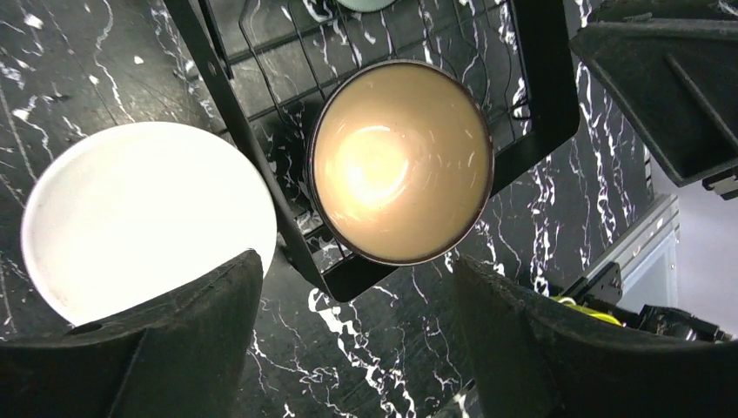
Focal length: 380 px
Operator: how far till the fingertips are even with the dish rack at [544, 104]
[A] 43.8 cm [B] 12.2 cm [C] 23.1 cm [D] 82.9 cm
Robot: [C]
Operator: left or right to line up w/ the dish rack at [544, 104]?
[A] left [B] right
Robot: [B]
